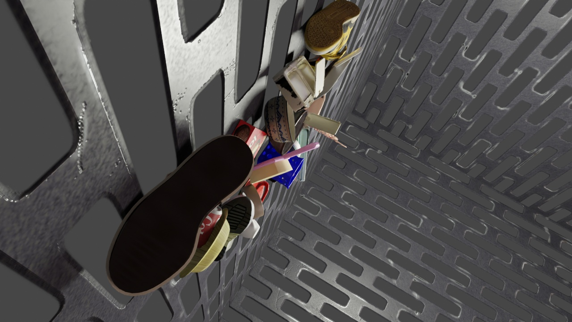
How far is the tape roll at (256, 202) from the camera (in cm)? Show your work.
Edges: (246, 185), (261, 216)
Actual size across the view ≈ 9.6 cm
Size in the image = √((261 - 246)² + (216 - 185)²) = 34 px
Focal length ≈ 410 px
Depth = focal length × actual size / size in the image = 410 × 9.6 / 34 = 115.8 cm
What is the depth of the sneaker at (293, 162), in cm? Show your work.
Edges: (269, 142), (289, 187)
Actual size across the view ≈ 16.0 cm
Size in the image = √((289 - 269)² + (187 - 142)²) = 49 px
Depth = focal length × actual size / size in the image = 410 × 16.0 / 49 = 133.9 cm
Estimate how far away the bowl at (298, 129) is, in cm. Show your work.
Edges: (307, 112), (273, 147)
Actual size across the view ≈ 13.4 cm
Size in the image = √((307 - 273)² + (147 - 112)²) = 49 px
Depth = focal length × actual size / size in the image = 410 × 13.4 / 49 = 112.1 cm
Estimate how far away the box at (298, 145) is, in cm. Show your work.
Edges: (302, 128), (298, 181)
Actual size across the view ≈ 17.8 cm
Size in the image = √((302 - 298)² + (181 - 128)²) = 53 px
Depth = focal length × actual size / size in the image = 410 × 17.8 / 53 = 137.7 cm
